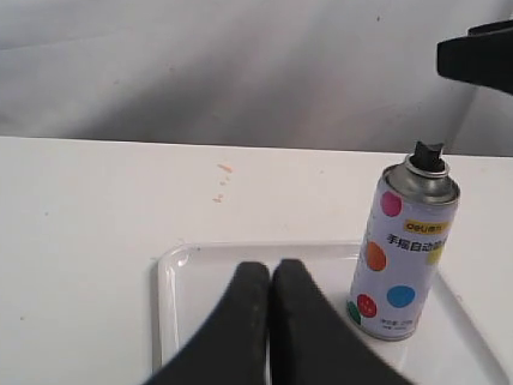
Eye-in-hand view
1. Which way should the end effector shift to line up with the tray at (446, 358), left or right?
Right.
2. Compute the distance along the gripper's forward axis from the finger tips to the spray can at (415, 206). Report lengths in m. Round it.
About 0.29 m.
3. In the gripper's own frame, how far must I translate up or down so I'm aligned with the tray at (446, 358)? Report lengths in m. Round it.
0.24 m down.
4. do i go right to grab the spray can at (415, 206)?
Yes.
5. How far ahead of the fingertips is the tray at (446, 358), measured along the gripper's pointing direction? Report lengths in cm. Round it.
About 29 cm.
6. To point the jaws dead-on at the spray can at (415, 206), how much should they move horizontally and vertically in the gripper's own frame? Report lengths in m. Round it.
0.11 m right, 0.10 m down.
